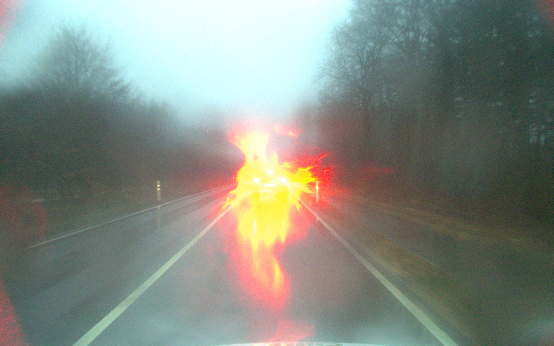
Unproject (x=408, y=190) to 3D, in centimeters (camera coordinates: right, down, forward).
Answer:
(900, 139, 3305)

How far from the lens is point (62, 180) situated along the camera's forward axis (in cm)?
3504

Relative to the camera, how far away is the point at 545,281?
7408 millimetres

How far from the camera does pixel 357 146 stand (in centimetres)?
4396

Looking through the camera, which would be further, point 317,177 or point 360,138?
point 360,138

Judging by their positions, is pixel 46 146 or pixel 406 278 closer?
pixel 406 278

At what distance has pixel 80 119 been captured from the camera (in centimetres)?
3196

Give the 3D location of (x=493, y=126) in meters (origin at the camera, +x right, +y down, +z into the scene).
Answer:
(9.47, -1.88, 20.78)

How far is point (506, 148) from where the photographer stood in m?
19.5

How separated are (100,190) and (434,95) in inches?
903

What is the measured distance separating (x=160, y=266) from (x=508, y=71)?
1696 centimetres

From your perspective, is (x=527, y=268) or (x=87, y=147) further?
(x=87, y=147)

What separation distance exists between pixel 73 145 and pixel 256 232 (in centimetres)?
1744

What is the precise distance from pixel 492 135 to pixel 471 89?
2.27 meters

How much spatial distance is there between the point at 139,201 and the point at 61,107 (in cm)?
976

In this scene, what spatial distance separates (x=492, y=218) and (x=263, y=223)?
9706 millimetres

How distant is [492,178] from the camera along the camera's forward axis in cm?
2154

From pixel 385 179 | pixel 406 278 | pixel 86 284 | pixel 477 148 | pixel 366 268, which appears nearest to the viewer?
pixel 86 284

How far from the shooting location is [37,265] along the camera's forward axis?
466 centimetres

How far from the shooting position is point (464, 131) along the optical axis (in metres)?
25.0

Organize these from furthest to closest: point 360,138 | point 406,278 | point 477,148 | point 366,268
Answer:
point 360,138 > point 477,148 > point 366,268 > point 406,278

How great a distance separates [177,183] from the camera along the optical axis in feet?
80.6

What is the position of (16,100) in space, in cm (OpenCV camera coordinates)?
(-1677, -421, 2952)
